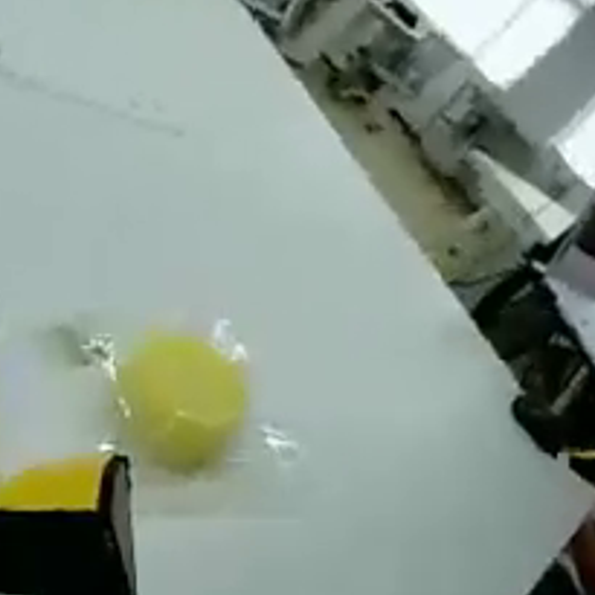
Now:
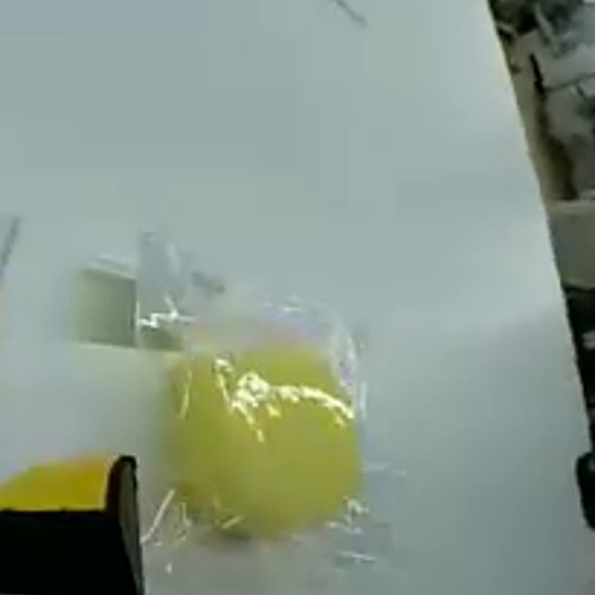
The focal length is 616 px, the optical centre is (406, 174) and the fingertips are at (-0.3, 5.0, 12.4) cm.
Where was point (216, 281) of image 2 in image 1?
[134, 319]
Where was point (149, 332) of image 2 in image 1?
[94, 351]
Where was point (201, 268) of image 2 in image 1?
[122, 314]
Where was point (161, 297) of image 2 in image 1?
[96, 333]
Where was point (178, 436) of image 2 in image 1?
[126, 414]
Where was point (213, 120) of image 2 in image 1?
[98, 229]
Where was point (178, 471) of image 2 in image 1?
[132, 438]
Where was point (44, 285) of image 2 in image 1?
[22, 339]
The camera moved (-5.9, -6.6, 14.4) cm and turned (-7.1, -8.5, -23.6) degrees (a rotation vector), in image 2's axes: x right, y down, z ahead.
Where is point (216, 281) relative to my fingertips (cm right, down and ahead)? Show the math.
Same point in image 1: (134, 319)
Lens distortion: large, but it has little effect on this depth
Without the rotation = (134, 319) rotated by (7.1, 8.5, 23.6) degrees = (220, 142)
Disparity in y = 142 - 281 = -139 px
Pixels from centre = 142 - 174 = -32 px
Depth = (focal length * move down - pixels from centre * move ahead) / disparity = (616 * (-6.6) - (-32) * 14.4) / (-139) = (-4065.6 - (-460.8)) / (-139) = -3604.8 / (-139) = 25.9 cm
Right of the camera ~ -8.4 cm
Down from the camera ~ 4.7 cm
Offset = (right, down, depth) - fingertips = (-8.4, 4.7, 25.9) - (-0.3, 5.0, 12.4) = (-8.1, -0.3, 13.5) cm
Between the fingers? no
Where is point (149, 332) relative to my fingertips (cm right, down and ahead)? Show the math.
Same point in image 1: (94, 351)
Lens distortion: large, but it has little effect on this depth
Without the rotation = (94, 351) rotated by (7.1, 8.5, 23.6) degrees = (178, 154)
Disparity in y = 154 - 332 = -178 px
Pixels from centre = 154 - 174 = -20 px
Depth = (focal length * move down - pixels from centre * move ahead) / disparity = (616 * (-6.6) - (-20) * 14.4) / (-178) = (-4065.6 - (-288)) / (-178) = -3777.6 / (-178) = 21.2 cm
Right of the camera ~ -9.7 cm
Down from the camera ~ 5.9 cm
Offset = (right, down, depth) - fingertips = (-9.7, 5.9, 21.2) - (-0.3, 5.0, 12.4) = (-9.4, 0.9, 8.8) cm
Between the fingers? no
